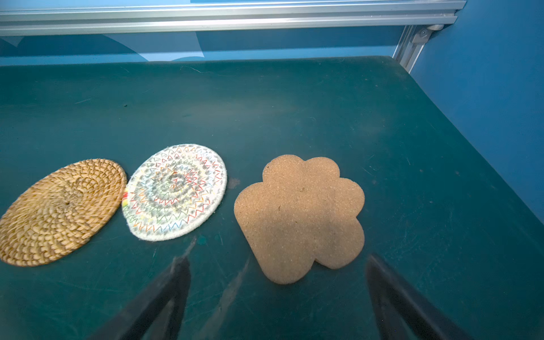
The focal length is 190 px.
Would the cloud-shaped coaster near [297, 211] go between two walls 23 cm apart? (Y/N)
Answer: Y
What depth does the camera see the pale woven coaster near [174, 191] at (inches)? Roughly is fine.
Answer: about 8 in
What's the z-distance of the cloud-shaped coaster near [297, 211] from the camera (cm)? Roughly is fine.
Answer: about 18 cm
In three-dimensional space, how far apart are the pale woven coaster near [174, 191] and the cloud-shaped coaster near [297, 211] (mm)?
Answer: about 126 mm
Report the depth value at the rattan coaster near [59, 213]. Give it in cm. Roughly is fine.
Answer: about 18 cm
